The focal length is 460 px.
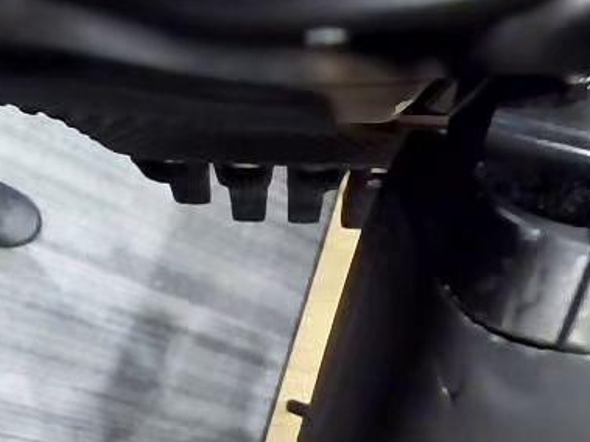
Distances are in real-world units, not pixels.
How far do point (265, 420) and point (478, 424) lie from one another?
67.8cm

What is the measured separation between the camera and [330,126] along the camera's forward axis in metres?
0.07

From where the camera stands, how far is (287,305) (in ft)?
2.32

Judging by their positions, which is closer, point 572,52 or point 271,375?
point 572,52

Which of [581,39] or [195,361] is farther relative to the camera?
[195,361]

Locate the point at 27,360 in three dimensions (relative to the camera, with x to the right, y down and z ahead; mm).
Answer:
(-327, 170, 553)

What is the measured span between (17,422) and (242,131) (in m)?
0.62

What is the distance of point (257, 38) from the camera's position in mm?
47

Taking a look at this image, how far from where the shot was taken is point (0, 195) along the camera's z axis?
0.56 m

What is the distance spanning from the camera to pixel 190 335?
2.100ft

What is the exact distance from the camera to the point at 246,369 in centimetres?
66.5

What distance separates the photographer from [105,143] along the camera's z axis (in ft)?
0.27

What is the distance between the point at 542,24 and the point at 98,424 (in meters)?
0.66

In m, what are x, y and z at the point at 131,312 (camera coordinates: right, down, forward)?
(-0.220, 0.123, 0.613)

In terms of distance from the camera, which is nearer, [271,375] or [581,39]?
[581,39]

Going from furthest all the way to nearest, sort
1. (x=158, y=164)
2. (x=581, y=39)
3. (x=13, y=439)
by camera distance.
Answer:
(x=13, y=439)
(x=158, y=164)
(x=581, y=39)

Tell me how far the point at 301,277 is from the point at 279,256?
5.0cm

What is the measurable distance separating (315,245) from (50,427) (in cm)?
44.3

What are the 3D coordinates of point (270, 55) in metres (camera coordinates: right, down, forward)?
(-0.002, -0.016, 0.048)

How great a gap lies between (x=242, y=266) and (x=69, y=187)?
0.822ft

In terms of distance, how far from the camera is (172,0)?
4.4 cm

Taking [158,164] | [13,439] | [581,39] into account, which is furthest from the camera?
[13,439]

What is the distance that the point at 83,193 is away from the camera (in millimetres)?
612
